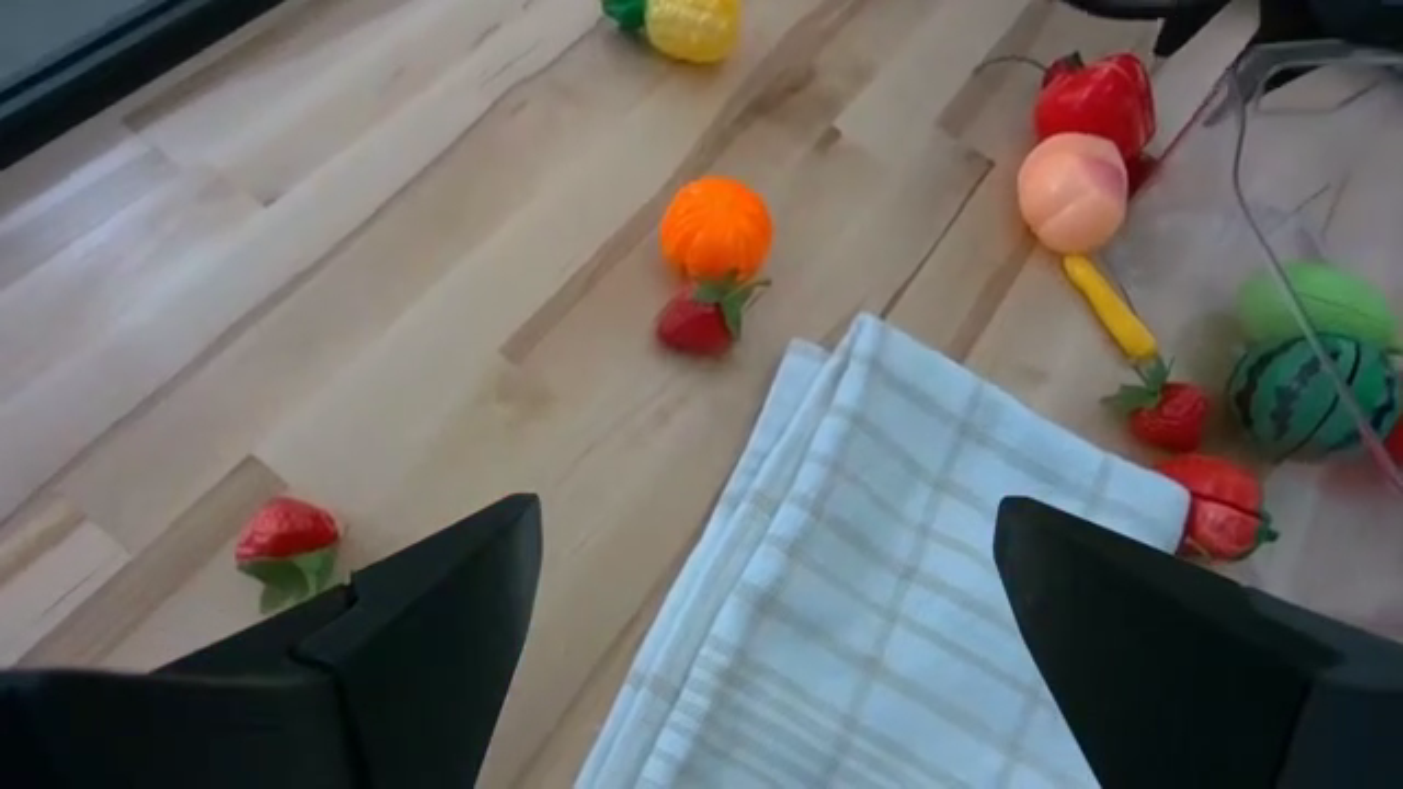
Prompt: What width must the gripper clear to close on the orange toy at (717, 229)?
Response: 0.052 m

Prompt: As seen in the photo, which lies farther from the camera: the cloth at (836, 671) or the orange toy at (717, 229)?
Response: the orange toy

